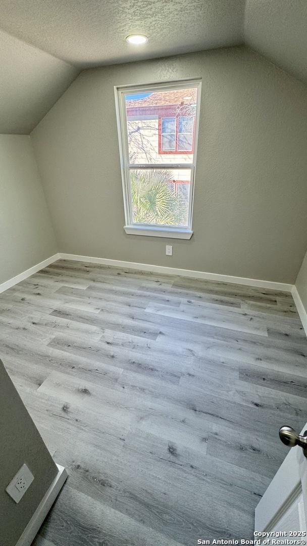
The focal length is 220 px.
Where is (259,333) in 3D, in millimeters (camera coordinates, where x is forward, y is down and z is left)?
(1926, 522, -912)

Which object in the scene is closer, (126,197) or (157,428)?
(157,428)

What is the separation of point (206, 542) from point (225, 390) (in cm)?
70

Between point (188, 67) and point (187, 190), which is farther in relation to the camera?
point (187, 190)

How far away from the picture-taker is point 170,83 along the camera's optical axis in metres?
2.01

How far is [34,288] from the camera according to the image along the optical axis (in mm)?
2617

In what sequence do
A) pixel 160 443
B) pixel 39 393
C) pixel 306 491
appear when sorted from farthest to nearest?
pixel 39 393
pixel 160 443
pixel 306 491

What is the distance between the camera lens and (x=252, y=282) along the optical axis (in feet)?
8.48

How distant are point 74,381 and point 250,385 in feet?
3.94

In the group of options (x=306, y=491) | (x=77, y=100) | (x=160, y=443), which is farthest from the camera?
(x=77, y=100)

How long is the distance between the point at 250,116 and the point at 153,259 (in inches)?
67.3

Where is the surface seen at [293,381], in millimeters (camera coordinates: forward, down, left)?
(1525, 736, -949)

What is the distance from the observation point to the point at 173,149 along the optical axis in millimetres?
2252

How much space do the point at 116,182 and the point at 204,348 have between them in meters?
1.97

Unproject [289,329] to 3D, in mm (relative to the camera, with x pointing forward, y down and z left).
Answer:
(1970, 494, -1194)

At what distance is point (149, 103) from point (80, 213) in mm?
1450

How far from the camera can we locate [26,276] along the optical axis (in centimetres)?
285

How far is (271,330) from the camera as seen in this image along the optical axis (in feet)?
6.43

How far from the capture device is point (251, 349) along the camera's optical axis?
178 centimetres

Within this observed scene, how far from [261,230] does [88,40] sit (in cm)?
210

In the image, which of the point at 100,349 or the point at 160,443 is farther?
the point at 100,349

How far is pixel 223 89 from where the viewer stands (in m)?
1.87

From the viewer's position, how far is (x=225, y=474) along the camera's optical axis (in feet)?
3.61
